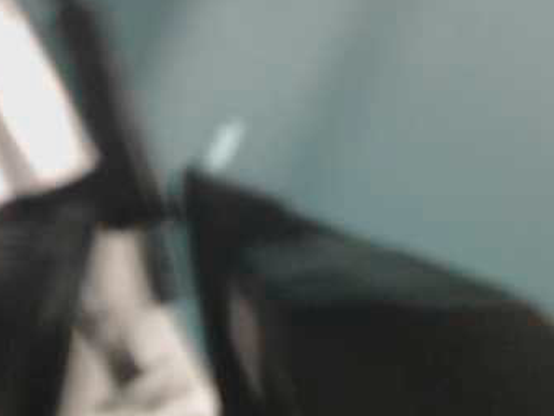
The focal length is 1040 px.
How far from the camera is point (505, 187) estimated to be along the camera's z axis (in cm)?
31.6

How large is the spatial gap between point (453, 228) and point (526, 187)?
3.5 cm

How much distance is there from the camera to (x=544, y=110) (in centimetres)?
33.2

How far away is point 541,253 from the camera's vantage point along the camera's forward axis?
12.65 inches

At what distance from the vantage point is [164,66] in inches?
9.75

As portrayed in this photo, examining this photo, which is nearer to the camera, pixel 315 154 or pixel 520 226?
pixel 315 154

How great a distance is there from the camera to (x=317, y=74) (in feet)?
0.910

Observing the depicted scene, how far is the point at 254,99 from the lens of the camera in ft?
0.864

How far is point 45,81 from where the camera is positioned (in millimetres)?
199

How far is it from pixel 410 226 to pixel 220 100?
6.8 cm

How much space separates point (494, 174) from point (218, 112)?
9.7 centimetres

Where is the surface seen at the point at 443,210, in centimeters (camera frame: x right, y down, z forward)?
(4.6, 0.1, 29.9)

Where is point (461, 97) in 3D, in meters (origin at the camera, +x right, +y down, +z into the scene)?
(0.053, -0.032, 0.310)

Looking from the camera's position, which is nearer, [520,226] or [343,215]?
[343,215]

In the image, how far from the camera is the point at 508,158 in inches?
12.55

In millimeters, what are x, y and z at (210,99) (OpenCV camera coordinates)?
(-16, -27, 255)

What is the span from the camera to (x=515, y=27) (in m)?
0.329

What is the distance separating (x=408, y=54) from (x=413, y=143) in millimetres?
26

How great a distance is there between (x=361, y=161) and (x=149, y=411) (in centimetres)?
11.3
